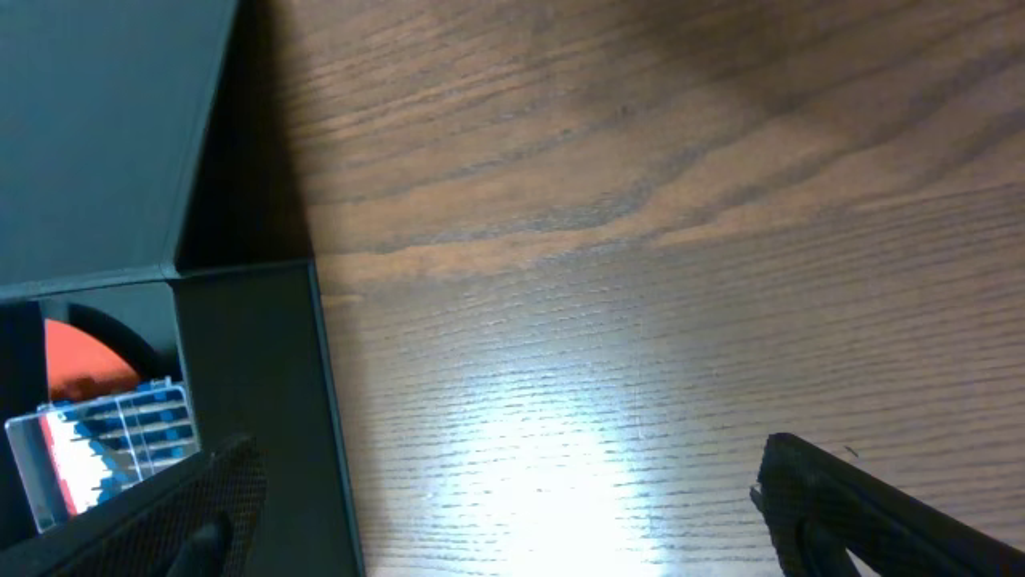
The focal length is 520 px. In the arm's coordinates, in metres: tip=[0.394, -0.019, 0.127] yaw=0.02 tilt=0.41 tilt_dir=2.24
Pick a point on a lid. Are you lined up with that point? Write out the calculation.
Lid: at (108, 61)
Going straight down, the gripper lands at: (590, 334)
Gap right in the image ~ -0.228 m
Gap up in the image ~ 0.125 m
Image right, in the arm's axes = (cos(yaw), sin(yaw)) = (cos(0.02), sin(0.02)) = (1.000, 0.020)
Image up, in the arm's axes = (-sin(yaw), cos(yaw)) = (-0.020, 1.000)
Move = gap right * image right + gap up * image up = -0.228 * (1.000, 0.020) + 0.125 * (-0.020, 1.000) = (-0.231, 0.120) m
Target = tip + move = (0.394, -0.019) + (-0.231, 0.120) = (0.163, 0.101) m
Length of the move = sqrt((-0.231)**2 + 0.120**2) = 0.260 m
Lined up (within 0.02 m)? 0.260 >= 0.02, so no
